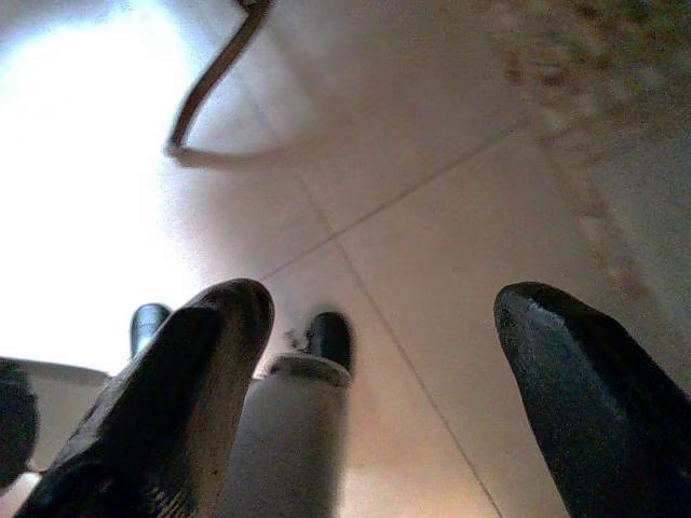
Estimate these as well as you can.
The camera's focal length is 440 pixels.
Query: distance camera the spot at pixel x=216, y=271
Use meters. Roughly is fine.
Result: 0.64 meters
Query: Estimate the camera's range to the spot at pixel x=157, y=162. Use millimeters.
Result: 638 millimeters
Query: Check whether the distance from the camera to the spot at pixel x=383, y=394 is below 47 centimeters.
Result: no
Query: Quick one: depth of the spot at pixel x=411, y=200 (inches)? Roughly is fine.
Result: 25 inches
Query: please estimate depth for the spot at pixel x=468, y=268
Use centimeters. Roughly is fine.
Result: 63 centimeters
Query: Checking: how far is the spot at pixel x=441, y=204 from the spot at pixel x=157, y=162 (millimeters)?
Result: 421 millimeters
